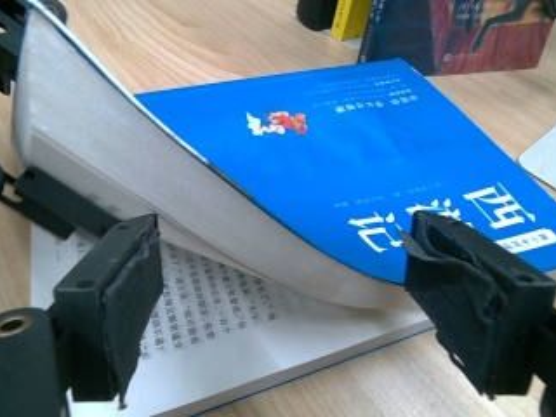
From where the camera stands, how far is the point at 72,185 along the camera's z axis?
128mm

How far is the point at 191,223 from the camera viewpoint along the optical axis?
0.409 ft

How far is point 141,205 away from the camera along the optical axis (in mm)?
126

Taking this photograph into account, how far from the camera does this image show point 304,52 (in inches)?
12.61

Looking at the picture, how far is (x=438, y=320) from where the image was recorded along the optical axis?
0.281 ft

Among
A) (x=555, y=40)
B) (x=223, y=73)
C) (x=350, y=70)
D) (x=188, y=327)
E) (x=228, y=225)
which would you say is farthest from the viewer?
(x=555, y=40)

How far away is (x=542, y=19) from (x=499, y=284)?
0.35 metres

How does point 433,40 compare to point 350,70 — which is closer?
point 350,70

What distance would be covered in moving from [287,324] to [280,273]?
0.03 m

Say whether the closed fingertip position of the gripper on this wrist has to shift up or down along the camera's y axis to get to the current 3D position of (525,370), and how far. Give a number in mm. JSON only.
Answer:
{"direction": "down", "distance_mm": 21}

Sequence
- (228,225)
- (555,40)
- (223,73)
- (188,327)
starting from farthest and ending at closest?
(555,40) → (223,73) → (188,327) → (228,225)

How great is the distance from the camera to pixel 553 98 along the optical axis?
31.7cm

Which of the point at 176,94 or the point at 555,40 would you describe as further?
the point at 555,40

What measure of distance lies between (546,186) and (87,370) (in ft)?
0.92

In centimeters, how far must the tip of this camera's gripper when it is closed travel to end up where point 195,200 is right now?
3.1

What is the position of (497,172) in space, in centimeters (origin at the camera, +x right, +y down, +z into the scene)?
(11.1, -1.8, 19.9)

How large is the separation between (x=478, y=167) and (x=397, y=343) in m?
0.10

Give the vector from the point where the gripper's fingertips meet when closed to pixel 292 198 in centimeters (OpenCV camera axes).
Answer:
(0.5, -1.3, 6.4)

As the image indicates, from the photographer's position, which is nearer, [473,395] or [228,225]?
[228,225]

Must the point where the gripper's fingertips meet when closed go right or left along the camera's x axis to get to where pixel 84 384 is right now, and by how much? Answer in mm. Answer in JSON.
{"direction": "left", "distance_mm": 36}

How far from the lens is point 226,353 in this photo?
0.466 feet

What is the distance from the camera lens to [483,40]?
31.4 centimetres

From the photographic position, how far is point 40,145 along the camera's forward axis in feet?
0.37

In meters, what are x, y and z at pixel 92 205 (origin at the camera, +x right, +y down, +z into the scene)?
(-0.068, -0.001, 0.134)

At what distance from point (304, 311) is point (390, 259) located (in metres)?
0.04

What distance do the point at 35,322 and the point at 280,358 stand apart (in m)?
0.10

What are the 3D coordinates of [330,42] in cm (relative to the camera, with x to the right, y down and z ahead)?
(4.6, -14.6, 33.6)
